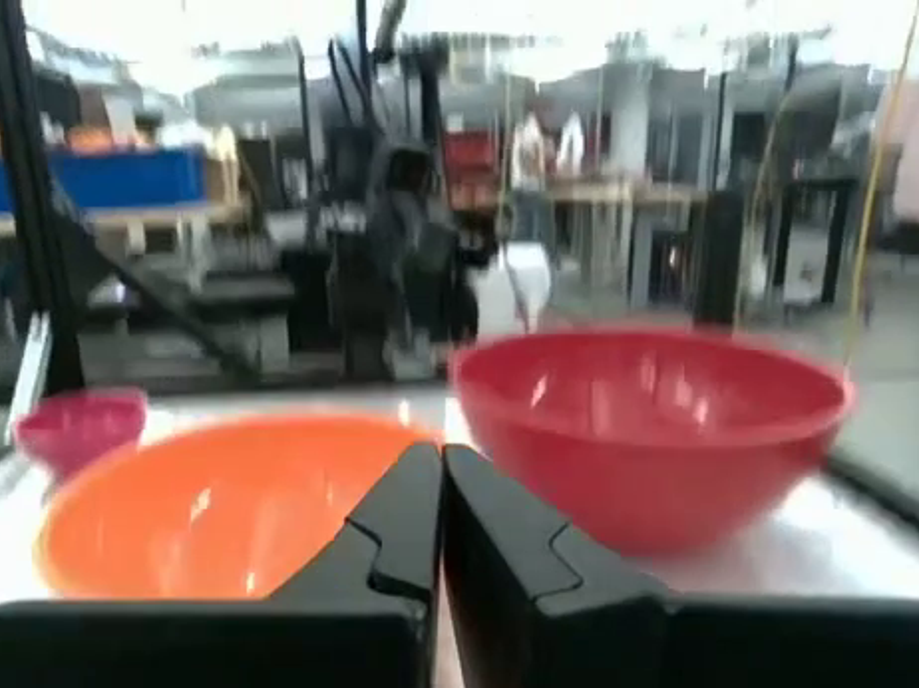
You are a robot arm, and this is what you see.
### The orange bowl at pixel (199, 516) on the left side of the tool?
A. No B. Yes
B.

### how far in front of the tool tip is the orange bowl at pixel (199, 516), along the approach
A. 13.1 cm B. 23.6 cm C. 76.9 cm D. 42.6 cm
B.

